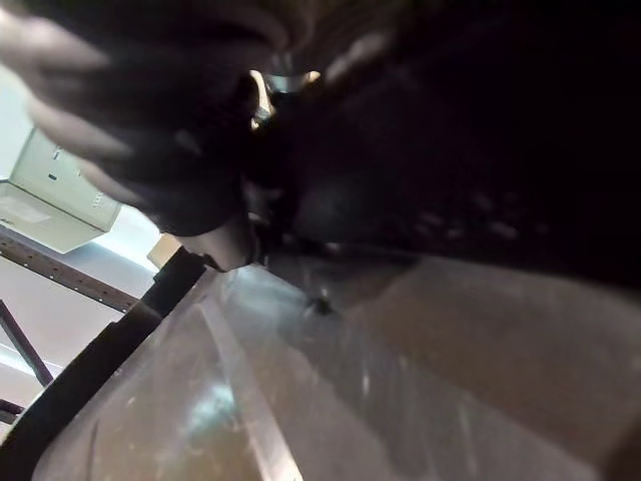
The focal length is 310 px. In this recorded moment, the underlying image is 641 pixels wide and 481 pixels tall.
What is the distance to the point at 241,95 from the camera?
63mm

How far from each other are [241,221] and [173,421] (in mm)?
76

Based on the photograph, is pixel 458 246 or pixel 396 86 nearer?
pixel 396 86

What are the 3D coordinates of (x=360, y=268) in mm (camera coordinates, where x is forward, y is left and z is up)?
(99, -18, -4)

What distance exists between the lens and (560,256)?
0.07m

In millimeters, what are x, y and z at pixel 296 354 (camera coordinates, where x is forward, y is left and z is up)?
(95, 2, -30)

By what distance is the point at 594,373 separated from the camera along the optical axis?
54 mm

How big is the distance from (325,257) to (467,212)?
0.05m

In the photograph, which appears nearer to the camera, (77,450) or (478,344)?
(478,344)

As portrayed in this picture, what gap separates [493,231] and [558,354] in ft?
0.10

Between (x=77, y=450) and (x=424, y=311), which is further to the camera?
(x=77, y=450)

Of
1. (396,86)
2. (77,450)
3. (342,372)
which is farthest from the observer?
(77,450)

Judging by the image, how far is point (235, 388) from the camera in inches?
4.12

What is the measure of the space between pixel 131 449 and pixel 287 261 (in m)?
0.09

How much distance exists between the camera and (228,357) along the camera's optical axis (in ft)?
0.38

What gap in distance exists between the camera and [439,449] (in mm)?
61

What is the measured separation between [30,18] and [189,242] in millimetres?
53

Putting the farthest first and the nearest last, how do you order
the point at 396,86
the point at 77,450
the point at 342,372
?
the point at 77,450 > the point at 342,372 > the point at 396,86

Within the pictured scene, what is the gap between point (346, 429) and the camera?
7.4 cm

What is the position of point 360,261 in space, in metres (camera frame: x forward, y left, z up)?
(0.100, -0.018, -0.002)

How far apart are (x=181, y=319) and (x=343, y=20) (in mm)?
138

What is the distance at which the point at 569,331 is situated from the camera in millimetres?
61

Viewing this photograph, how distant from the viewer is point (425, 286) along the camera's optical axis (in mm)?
84
